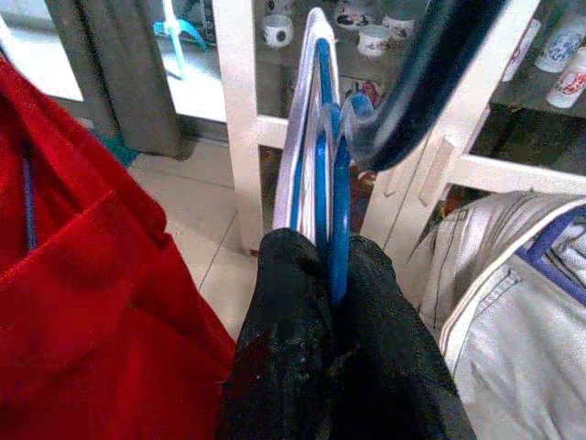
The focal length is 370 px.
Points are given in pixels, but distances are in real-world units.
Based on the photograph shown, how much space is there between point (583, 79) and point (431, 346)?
0.750 metres

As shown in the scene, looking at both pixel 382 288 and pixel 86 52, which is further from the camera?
pixel 86 52

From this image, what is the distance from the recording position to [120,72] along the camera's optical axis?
108.1 centimetres

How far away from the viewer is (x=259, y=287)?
0.071 meters

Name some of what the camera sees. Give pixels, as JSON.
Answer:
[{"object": "blue hanger", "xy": [322, 165]}]

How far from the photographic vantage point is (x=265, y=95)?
2.410ft

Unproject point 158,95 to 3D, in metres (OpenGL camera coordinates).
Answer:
(-0.420, 0.377, -1.153)

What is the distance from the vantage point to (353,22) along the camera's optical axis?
693mm

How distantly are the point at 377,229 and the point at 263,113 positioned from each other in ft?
1.188

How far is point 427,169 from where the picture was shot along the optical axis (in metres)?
0.684

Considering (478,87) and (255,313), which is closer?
(255,313)

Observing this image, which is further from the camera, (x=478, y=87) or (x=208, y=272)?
(x=208, y=272)

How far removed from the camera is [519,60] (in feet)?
2.016

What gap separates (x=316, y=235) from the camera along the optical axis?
0.277 ft

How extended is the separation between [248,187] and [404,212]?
0.361 meters

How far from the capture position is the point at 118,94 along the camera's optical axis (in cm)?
114.9

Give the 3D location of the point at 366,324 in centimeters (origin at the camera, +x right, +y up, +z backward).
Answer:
(1.3, -1.9, -6.4)

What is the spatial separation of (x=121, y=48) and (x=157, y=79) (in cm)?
13.0
